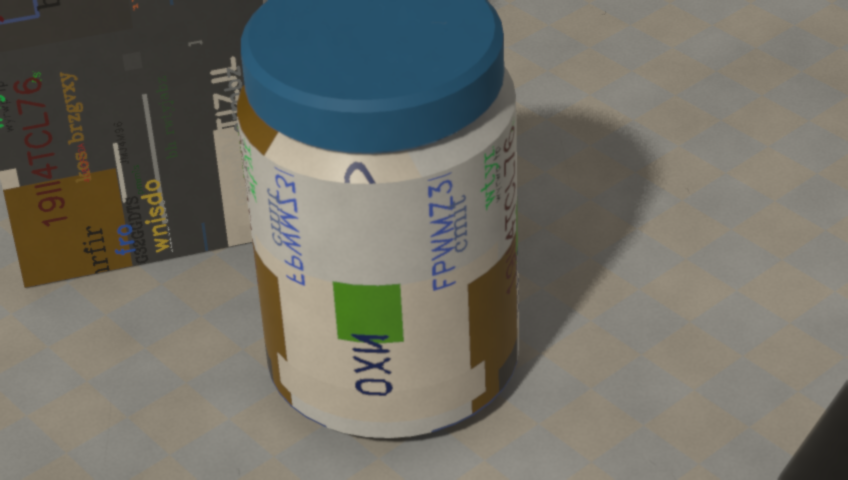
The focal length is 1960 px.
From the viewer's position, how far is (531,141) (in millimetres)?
606

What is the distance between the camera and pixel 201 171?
1.810ft

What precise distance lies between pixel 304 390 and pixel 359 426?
0.055 feet

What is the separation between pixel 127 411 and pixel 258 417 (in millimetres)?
35

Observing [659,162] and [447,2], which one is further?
[659,162]

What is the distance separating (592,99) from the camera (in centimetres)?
62.2

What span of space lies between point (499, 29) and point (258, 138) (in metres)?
0.062

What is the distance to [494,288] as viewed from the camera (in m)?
0.487

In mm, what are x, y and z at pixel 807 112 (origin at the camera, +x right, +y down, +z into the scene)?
(120, -40, 612)

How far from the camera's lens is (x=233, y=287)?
1.829ft

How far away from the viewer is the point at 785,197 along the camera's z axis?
57.9 cm

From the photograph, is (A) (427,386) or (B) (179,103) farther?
(B) (179,103)

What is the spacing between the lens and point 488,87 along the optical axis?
0.454 meters

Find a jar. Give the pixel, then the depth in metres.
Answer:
(382, 208), 0.453 metres

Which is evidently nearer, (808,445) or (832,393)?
(808,445)

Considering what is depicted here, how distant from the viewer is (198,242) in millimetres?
567

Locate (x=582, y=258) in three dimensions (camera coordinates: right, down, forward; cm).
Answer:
(4.5, 0.5, 56.1)

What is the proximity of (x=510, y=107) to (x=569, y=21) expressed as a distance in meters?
0.196
